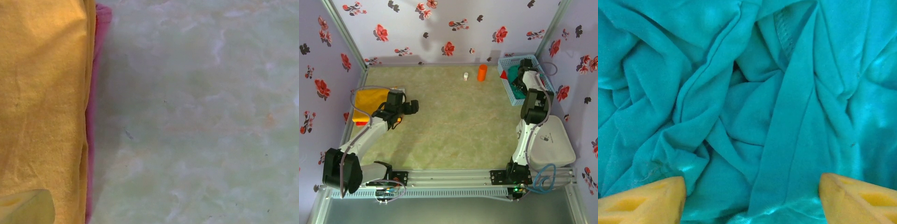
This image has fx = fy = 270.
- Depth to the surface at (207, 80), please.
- The depth at the surface at (207, 80) is 25.6 centimeters.
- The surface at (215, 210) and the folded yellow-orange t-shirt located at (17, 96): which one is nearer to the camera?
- Of the surface at (215, 210) and the folded yellow-orange t-shirt located at (17, 96), nearest the camera position is the folded yellow-orange t-shirt located at (17, 96).
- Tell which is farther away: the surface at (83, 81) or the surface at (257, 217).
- Looking at the surface at (83, 81) and the surface at (257, 217), the one further back is the surface at (257, 217).
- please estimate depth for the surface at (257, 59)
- In camera coordinates, the surface at (257, 59) has a depth of 26.5 centimeters.
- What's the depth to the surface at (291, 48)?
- The surface at (291, 48) is at a depth of 27.1 centimeters.
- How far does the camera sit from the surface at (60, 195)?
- The picture puts the surface at (60, 195) at a depth of 16.7 centimeters.
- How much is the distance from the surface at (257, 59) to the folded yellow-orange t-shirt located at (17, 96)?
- Measured in 3D, the distance from the surface at (257, 59) to the folded yellow-orange t-shirt located at (17, 96) is 21.7 centimeters.
